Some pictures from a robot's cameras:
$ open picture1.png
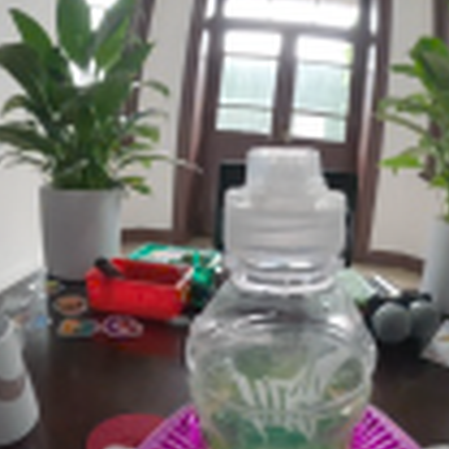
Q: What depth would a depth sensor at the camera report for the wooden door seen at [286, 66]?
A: 343.4cm.
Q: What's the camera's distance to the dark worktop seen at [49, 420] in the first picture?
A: Roughly 27.3cm from the viewpoint.
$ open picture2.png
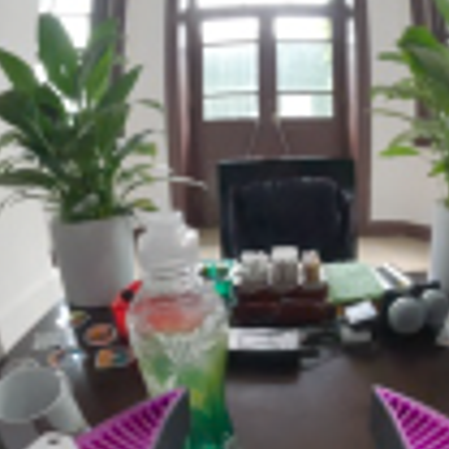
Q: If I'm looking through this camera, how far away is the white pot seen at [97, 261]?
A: Its depth is about 61.9cm.
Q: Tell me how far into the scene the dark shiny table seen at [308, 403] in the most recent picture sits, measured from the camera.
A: Its depth is about 36.9cm.
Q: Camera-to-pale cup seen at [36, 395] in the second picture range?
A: The camera is 30.5cm from the pale cup seen at [36, 395] in the second picture.
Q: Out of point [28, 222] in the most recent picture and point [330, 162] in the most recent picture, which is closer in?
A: Point [330, 162] in the most recent picture, I think.
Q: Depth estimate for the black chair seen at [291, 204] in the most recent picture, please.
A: Looks like 107.9cm.
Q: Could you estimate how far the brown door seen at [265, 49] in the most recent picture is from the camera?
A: 338.7cm.
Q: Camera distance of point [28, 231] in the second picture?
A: That's 142.3cm.
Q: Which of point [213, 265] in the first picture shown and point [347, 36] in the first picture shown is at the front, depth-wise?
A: Point [213, 265] in the first picture shown, it seems.
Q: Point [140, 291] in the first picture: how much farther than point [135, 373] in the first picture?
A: 11.1cm, approximately.
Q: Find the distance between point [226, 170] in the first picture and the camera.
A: About 117.9cm.
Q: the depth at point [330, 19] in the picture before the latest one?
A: 324.5cm from the camera.
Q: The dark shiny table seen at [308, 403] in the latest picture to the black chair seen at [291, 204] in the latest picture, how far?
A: Best guess: 76.0cm.
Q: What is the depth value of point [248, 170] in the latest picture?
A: It's roughly 119.6cm from the lens.
